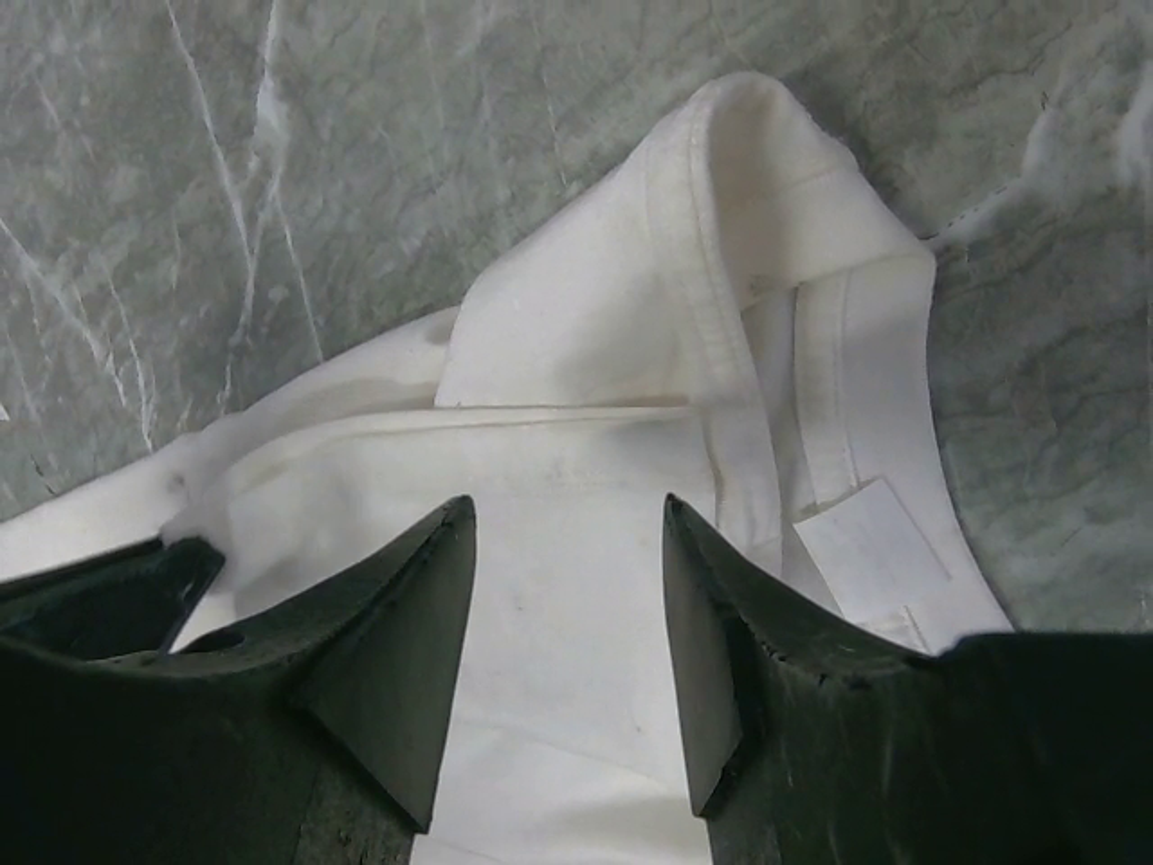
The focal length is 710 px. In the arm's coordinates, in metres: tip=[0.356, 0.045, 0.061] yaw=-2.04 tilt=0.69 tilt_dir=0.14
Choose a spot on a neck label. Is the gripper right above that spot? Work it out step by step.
Neck label: pixel (869, 541)
Where the gripper would land: (619, 472)
Offset right in the image ≈ 0.058 m
Offset up in the image ≈ -0.017 m
Image right, in the arm's axes = (cos(yaw), sin(yaw)) = (cos(-2.04), sin(-2.04)) = (-0.452, -0.892)
Image up, in the arm's axes = (-sin(yaw), cos(yaw)) = (0.892, -0.452)
Move = offset right × image right + offset up × image up = 0.058 × (-0.452, -0.892) + (-0.017) × (0.892, -0.452) = (-0.041, -0.044) m
Goal = tip + move = (0.356, 0.045) + (-0.041, -0.044) = (0.315, 0.001) m
Length of the move = √((-0.041)² + (-0.044)²) = 0.060 m
Lined up (within 0.02 m)? 0.060 ≥ 0.02, so no
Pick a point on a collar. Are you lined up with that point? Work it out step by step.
Collar: pixel (721, 325)
Where the gripper would land: (619, 472)
Offset right in the image ≈ 0.025 m
Offset up in the image ≈ 0.039 m
Image right, in the arm's axes = (cos(yaw), sin(yaw)) = (cos(-2.04), sin(-2.04)) = (-0.452, -0.892)
Image up, in the arm's axes = (-sin(yaw), cos(yaw)) = (0.892, -0.452)
Move = offset right × image right + offset up × image up = 0.025 × (-0.452, -0.892) + 0.039 × (0.892, -0.452) = (0.023, -0.040) m
Goal = tip + move = (0.356, 0.045) + (0.023, -0.040) = (0.379, 0.005) m
Length of the move = √(0.023² + (-0.040)²) = 0.046 m
Lined up (within 0.02 m)? 0.046 ≥ 0.02, so no
